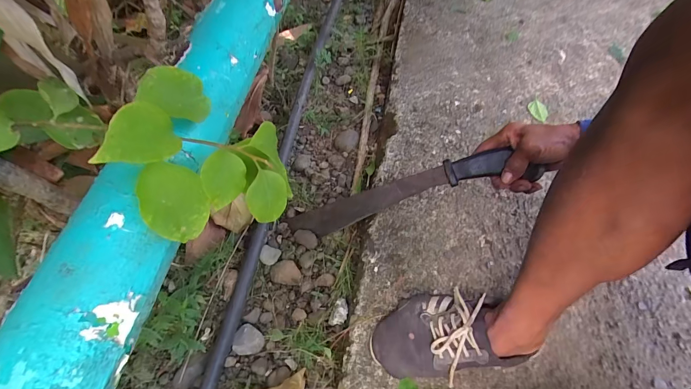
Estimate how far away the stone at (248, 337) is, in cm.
52.3
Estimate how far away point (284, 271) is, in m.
0.571
